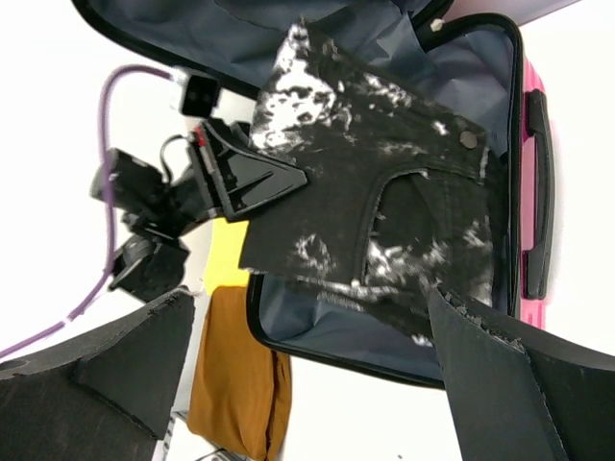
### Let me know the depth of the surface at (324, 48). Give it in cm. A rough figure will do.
34

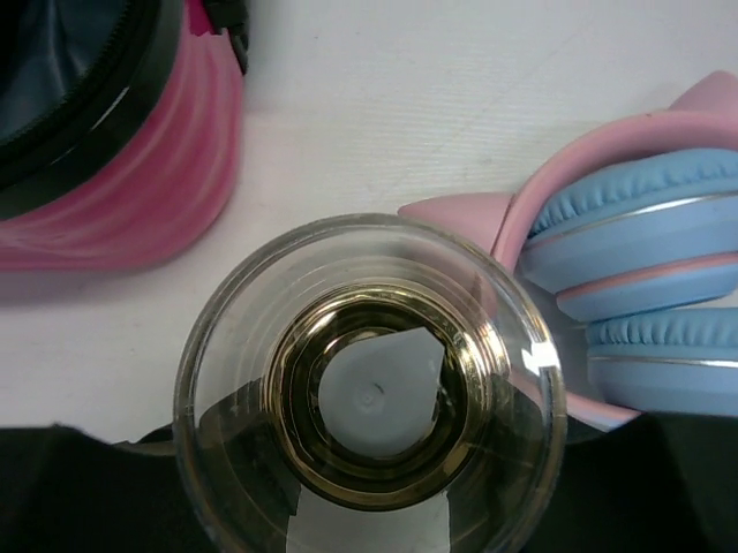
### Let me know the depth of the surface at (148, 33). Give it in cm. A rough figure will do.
12

